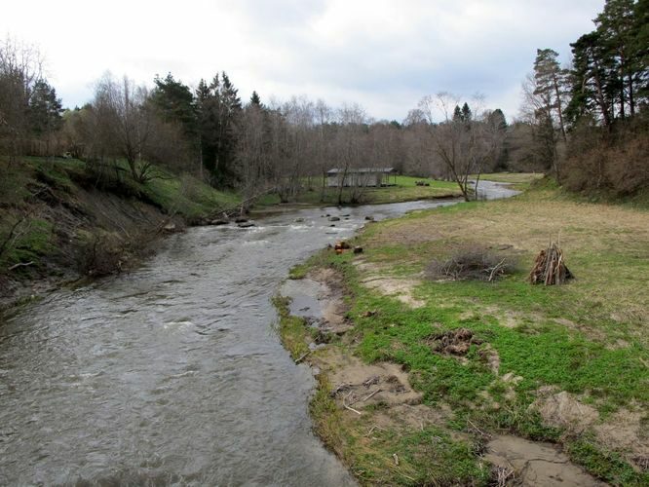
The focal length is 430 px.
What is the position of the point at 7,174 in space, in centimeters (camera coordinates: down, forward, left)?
(-324, 2030, 1497)

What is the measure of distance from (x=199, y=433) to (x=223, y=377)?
7.57 ft

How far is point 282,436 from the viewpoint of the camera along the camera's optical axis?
8133 millimetres

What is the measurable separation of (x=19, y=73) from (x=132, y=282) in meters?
17.1

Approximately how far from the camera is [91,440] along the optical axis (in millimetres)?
8164

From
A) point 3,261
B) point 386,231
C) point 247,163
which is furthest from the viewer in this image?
point 247,163

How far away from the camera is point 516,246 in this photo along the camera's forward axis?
66.8ft

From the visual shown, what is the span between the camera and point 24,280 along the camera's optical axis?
1738 cm

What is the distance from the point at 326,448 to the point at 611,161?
3818 cm

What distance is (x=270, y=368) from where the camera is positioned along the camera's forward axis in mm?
11008

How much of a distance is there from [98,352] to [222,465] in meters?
6.56

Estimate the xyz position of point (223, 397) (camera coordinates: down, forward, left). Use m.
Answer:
(3.45, 9.60, 2.25)

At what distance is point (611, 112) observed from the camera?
4244 centimetres

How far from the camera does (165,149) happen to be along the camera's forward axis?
46188 mm

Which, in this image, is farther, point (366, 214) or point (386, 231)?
point (366, 214)

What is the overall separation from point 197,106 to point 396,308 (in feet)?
204

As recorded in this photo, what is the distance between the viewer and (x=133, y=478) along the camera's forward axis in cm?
716

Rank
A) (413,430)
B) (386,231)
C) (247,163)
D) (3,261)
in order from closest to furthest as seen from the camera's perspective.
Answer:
(413,430)
(3,261)
(386,231)
(247,163)

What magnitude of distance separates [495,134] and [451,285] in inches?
1650

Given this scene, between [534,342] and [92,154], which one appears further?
[92,154]

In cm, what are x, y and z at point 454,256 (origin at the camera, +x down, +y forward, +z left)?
(50, 1650, -499)

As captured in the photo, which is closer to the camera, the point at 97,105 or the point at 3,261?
the point at 3,261

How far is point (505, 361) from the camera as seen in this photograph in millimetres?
9195
